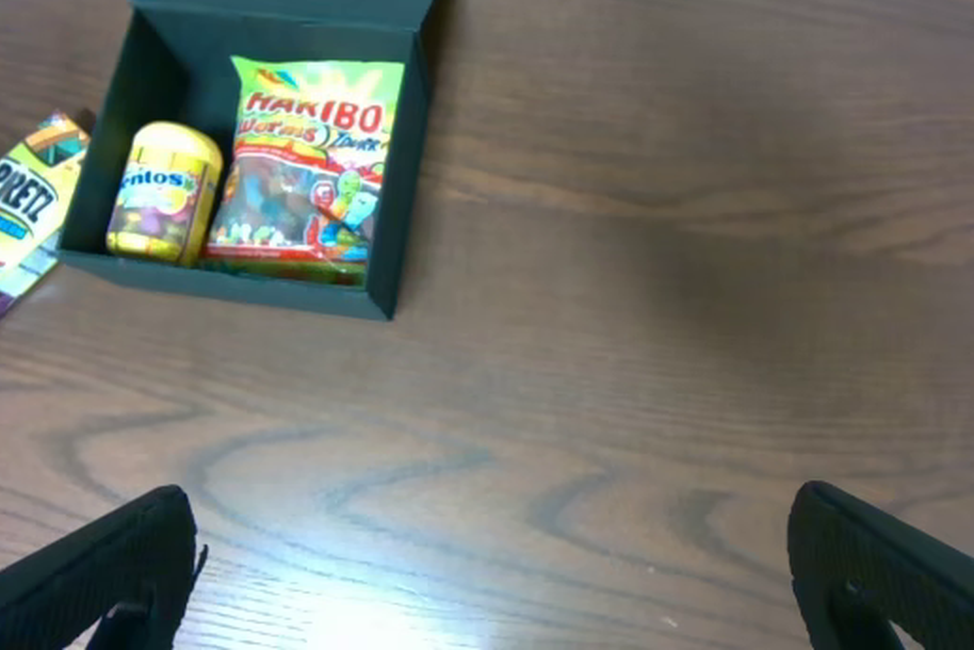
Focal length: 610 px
As seen by the hand camera, should the hand move up or down to line up on the box located at (259, 16)?
Answer: up
The box located at (259, 16): how far in front of the fingers, along the direction the hand points in centimeters? Digits only.
Answer: 37.3
What lateral offset do the fingertips have to make up to be aligned with the box located at (259, 16) in centimeters? Digits only. Positive means right.
Answer: -15.0
